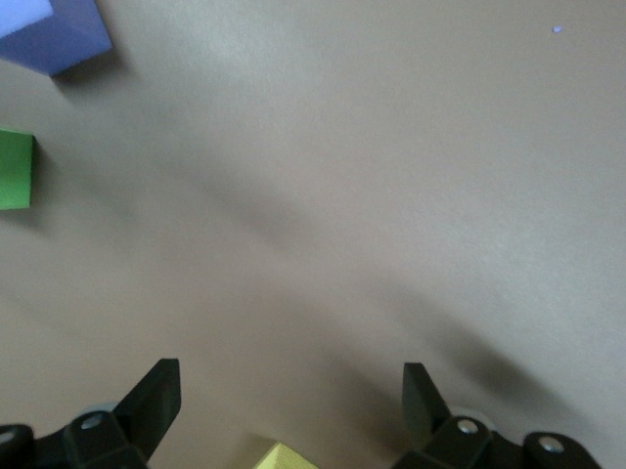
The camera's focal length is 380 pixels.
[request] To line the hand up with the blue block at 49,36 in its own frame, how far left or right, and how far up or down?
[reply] Left: 6.8 in, up: 7.5 in
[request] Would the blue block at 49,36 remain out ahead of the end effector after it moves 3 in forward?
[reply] Yes
